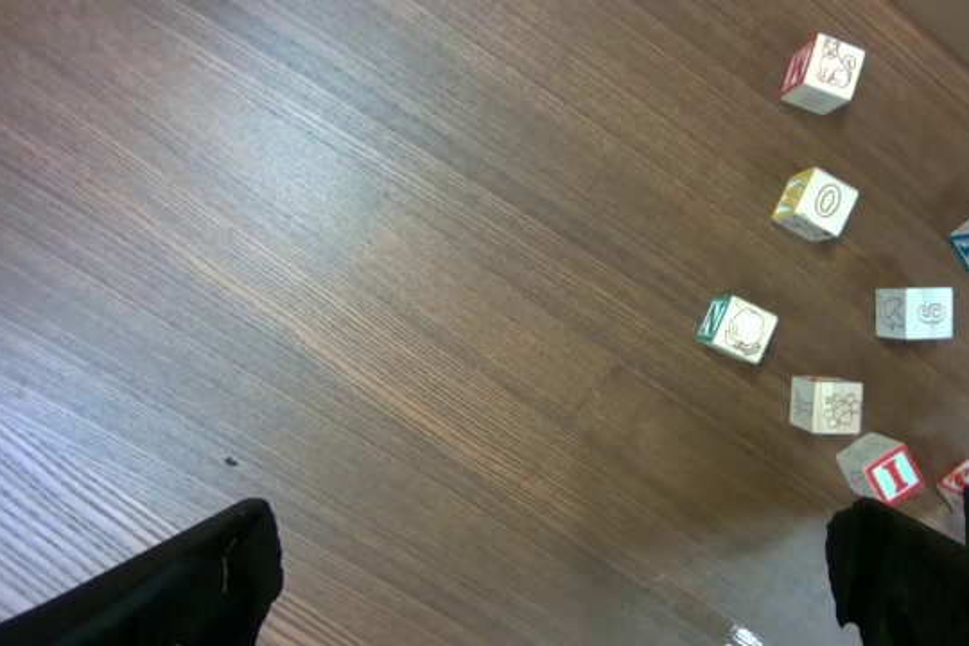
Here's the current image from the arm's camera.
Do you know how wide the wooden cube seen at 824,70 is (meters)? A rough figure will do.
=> I'd say 0.04 meters.
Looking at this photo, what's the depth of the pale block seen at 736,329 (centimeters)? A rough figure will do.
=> It's roughly 33 centimeters from the lens.
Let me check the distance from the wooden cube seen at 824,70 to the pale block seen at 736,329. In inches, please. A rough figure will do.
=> About 6 inches apart.
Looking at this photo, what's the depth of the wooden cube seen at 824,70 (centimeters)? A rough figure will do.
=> Roughly 33 centimeters from the viewpoint.
